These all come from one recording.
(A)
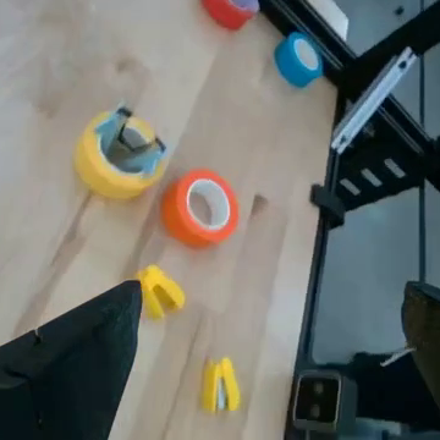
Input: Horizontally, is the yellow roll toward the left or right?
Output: Left.
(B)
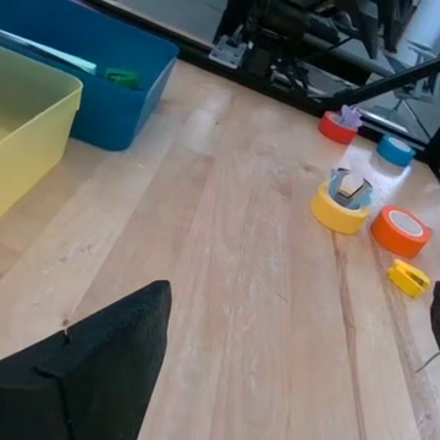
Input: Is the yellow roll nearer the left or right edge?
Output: Right.
